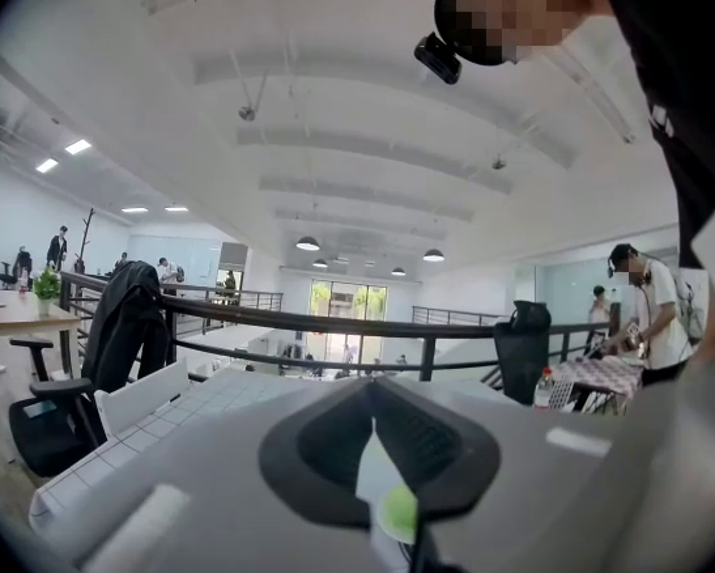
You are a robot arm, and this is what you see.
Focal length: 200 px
Who's closer to the camera, the spot at (208,130) or the spot at (292,305)? The spot at (208,130), by the look of it.
The spot at (215,274) or the spot at (425,132), which one's closer? The spot at (425,132) is closer to the camera.
I want the one farther from the camera, the spot at (374,207) or the spot at (384,277). The spot at (384,277) lies farther out.
The spot at (316,143) is how far from the camera? A rough figure will do. It's about 2.8 m away.
